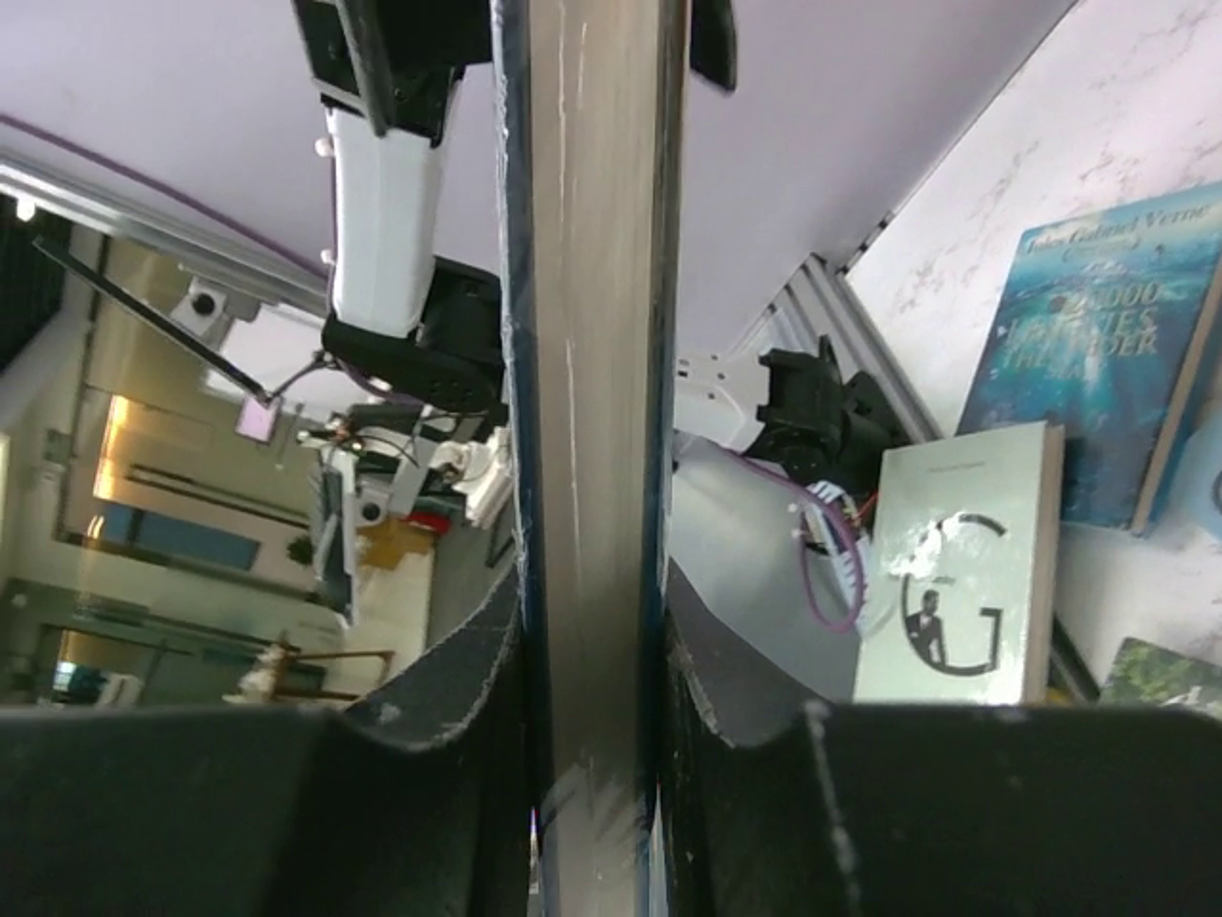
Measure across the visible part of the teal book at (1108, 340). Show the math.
Physical size: about 14.8 cm
Opposite edges: (998, 304), (1209, 374)
Apparent size = sqrt((1209 - 998)^2 + (374 - 304)^2) = 222 px
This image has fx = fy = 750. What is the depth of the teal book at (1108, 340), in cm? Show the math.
Depth = focal length * physical size / apparent size = 750 * 14.8 / 222 = 50.0 cm
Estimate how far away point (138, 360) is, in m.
4.75
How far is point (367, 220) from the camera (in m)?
0.41
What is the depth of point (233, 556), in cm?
512.3
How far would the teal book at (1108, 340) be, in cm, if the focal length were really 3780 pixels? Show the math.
Depth = focal length * physical size / apparent size = 3780 * 14.8 / 222 = 252.0 cm
